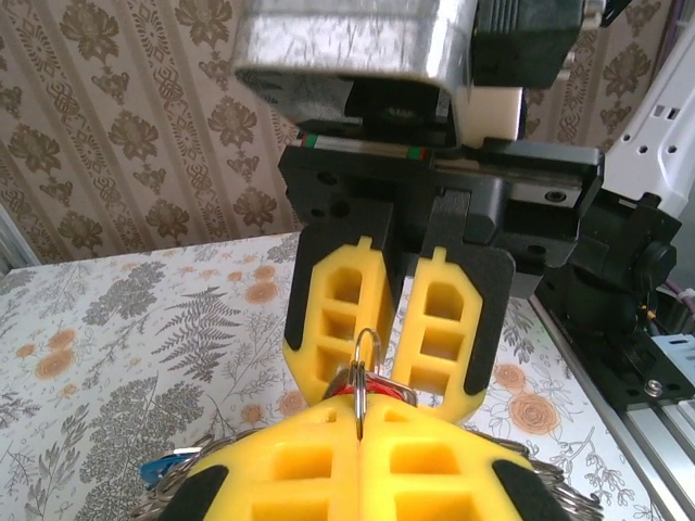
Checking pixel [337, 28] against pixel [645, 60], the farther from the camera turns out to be pixel [645, 60].
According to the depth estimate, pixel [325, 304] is 12 centimetres from the camera.
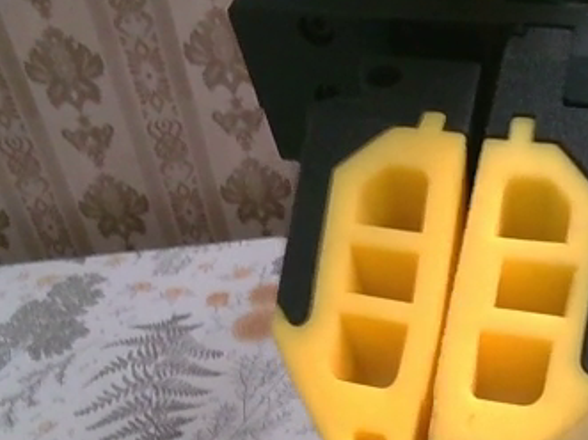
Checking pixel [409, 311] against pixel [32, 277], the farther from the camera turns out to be pixel [32, 277].
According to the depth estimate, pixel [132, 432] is 45 centimetres from the camera.
